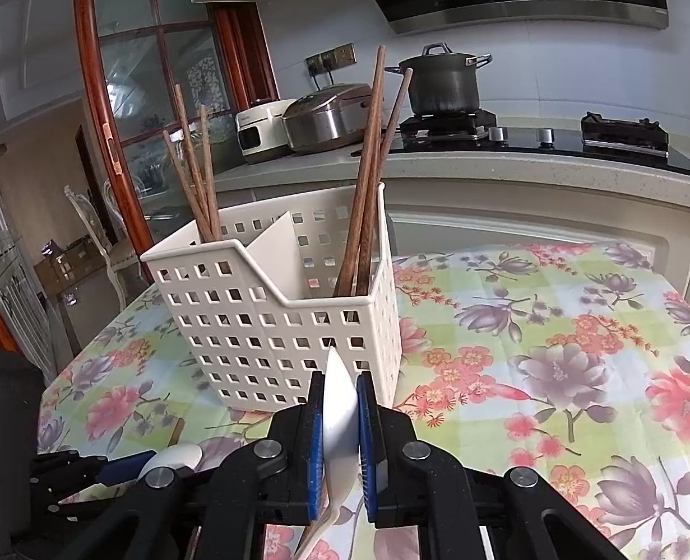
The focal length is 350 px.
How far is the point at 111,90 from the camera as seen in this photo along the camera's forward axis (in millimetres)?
1012

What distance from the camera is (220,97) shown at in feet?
4.73

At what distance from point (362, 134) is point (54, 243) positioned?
541.6 centimetres

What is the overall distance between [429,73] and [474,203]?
0.38m

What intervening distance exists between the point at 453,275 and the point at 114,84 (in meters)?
1.48

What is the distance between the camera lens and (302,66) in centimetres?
134.3

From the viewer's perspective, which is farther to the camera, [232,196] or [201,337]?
[232,196]

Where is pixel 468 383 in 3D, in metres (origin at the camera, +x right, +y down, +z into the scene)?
(0.096, 0.079, 0.247)

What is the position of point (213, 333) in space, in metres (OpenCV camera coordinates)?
(-0.089, 0.035, 0.220)

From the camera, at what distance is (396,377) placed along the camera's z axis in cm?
25.8

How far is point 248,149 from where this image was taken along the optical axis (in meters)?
1.25

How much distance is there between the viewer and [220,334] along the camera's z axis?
21.9 cm

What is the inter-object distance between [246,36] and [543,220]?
1609 mm

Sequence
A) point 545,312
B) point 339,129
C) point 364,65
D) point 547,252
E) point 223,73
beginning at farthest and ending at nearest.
point 223,73 > point 364,65 > point 339,129 > point 547,252 > point 545,312

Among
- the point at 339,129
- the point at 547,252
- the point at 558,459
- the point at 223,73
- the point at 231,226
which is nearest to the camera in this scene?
the point at 558,459

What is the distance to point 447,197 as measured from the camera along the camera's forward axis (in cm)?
64.7

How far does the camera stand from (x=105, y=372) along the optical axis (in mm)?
353

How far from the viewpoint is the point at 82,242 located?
4.44 meters

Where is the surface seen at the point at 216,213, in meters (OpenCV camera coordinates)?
(-0.102, -0.054, 0.259)

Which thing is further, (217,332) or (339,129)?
(339,129)

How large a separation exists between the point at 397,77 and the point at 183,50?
0.99m

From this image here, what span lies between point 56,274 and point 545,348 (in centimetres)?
554.8

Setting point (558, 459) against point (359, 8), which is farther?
point (359, 8)
